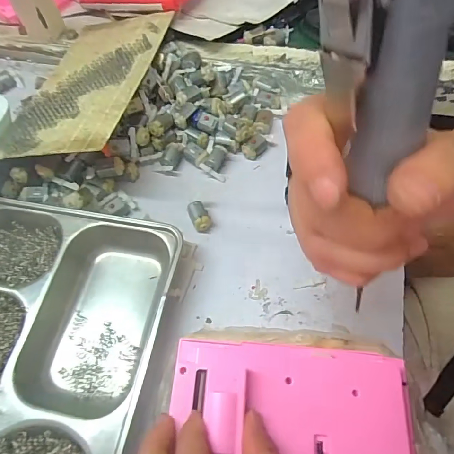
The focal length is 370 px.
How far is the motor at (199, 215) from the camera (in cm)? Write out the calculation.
Opposite edges: (192, 201), (207, 232)
True span ≈ 3.4 cm
Span in the image = √((207 - 192)² + (232 - 201)²) = 34 px
Distance from the camera = focal length × true span / span in the image = 370 × 3.4 / 34 = 37.0 cm
